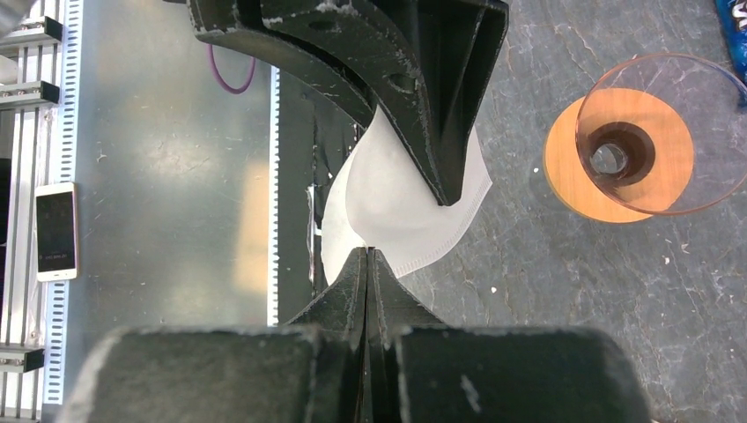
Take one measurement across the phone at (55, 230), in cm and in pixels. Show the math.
True size ≈ 15.3 cm
Endpoints: (55, 184), (57, 280)
Size in pixels = sqrt((57 - 55)^2 + (280 - 184)^2) = 96 px
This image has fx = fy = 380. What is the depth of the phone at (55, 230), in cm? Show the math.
Distance = focal length * true size / size in pixels = 380 * 15.3 / 96 = 60.6 cm
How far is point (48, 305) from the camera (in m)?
0.600
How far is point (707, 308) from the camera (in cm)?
43.8
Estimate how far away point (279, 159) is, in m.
0.544
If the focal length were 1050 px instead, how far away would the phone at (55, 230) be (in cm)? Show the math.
Distance = focal length * true size / size in pixels = 1050 * 15.3 / 96 = 167.3 cm
